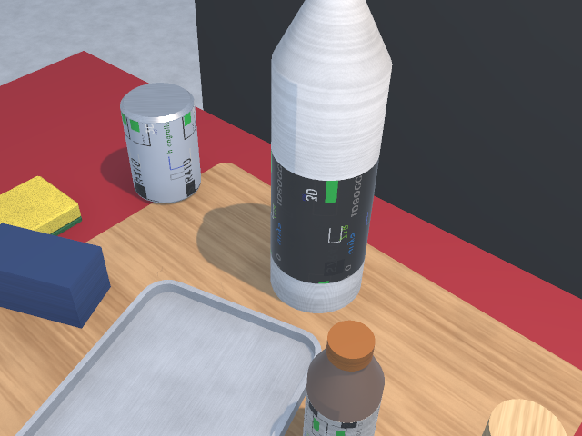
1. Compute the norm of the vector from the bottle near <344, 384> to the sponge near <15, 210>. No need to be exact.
~41 cm.
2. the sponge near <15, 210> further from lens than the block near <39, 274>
Yes.
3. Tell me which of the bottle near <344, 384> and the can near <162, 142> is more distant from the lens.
The can.
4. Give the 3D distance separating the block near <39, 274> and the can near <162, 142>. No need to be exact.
~18 cm.
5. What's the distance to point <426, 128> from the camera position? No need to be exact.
~93 cm.
